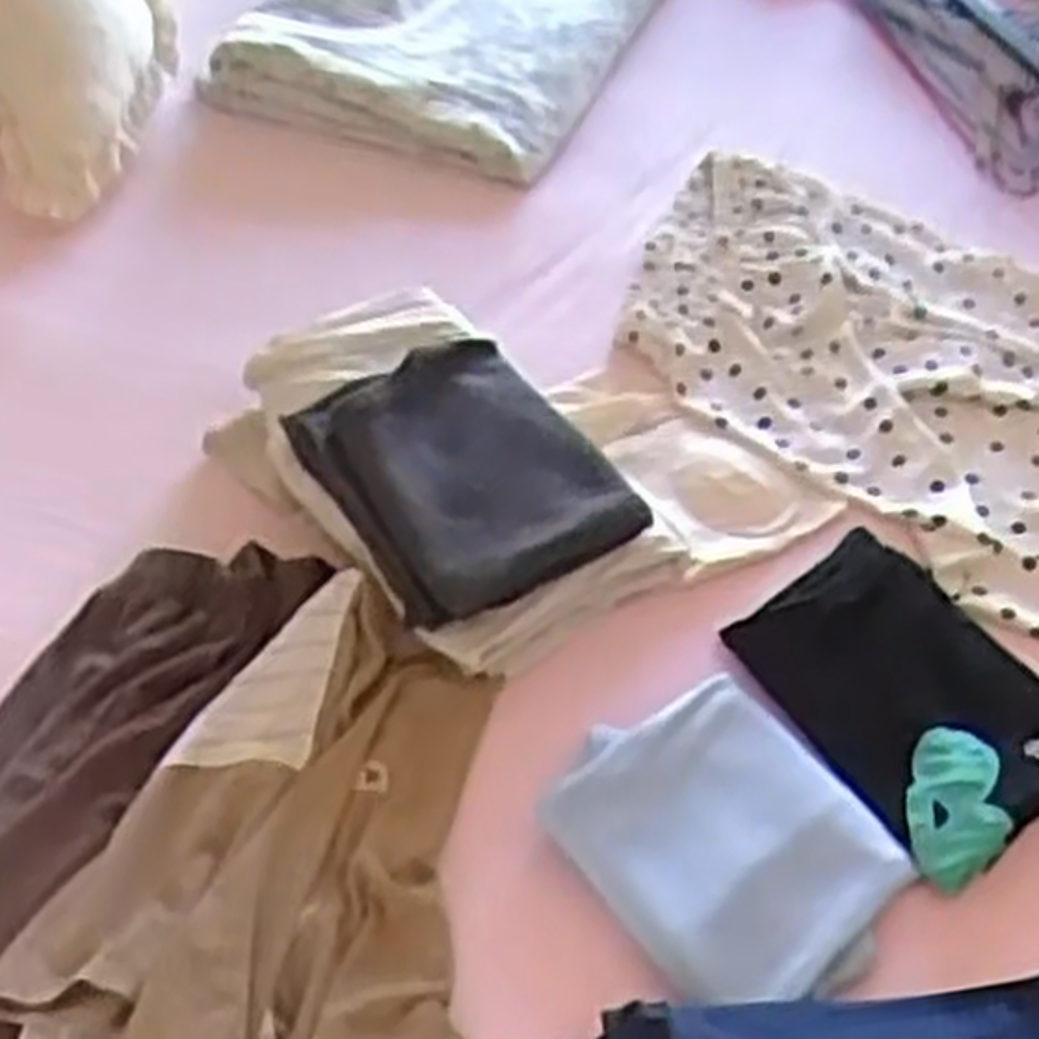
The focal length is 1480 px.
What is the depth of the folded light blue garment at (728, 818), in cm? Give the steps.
Endpoints: (597, 726), (831, 991)
Actual size ≈ 22.3 cm
Size in the image = √((831 − 597)² + (991 − 726)²) = 354 px
Depth = focal length × actual size / size in the image = 1480 × 22.3 / 354 = 93.2 cm
